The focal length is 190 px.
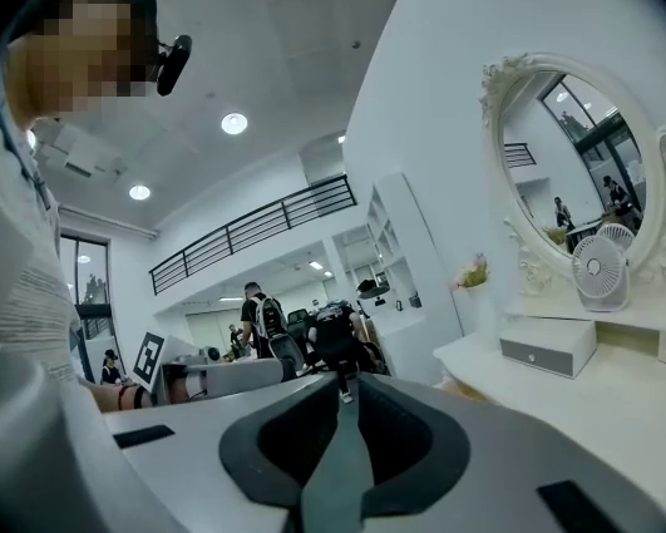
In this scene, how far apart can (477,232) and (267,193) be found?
446.7 cm

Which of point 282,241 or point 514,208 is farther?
point 282,241

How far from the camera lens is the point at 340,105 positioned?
3688 millimetres

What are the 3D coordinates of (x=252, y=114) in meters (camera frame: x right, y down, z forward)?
(-1.762, -3.307, 3.391)

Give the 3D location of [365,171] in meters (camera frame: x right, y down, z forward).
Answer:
(0.433, -1.309, 2.431)

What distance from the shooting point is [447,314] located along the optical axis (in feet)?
4.04

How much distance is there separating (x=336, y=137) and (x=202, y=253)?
440.9 centimetres

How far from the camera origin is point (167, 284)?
170.02 inches

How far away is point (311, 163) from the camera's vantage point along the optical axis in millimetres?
4408

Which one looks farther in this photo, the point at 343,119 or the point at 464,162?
the point at 343,119

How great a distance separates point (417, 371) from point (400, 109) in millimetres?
1870

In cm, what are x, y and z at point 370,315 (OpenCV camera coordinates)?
(59.3, 77.2, 287.9)

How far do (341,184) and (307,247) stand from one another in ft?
5.23

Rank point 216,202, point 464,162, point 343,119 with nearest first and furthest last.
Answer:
1. point 464,162
2. point 343,119
3. point 216,202

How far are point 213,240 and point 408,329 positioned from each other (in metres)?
4.68

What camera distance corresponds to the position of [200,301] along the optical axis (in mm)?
4696

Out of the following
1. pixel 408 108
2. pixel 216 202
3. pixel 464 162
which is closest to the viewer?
pixel 464 162

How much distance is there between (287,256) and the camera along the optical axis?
13.173 ft

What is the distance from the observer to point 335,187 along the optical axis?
4062mm

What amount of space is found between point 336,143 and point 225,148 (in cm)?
273.5

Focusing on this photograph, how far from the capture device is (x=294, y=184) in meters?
4.26

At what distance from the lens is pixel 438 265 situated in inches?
50.32

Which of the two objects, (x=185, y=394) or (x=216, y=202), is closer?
(x=185, y=394)
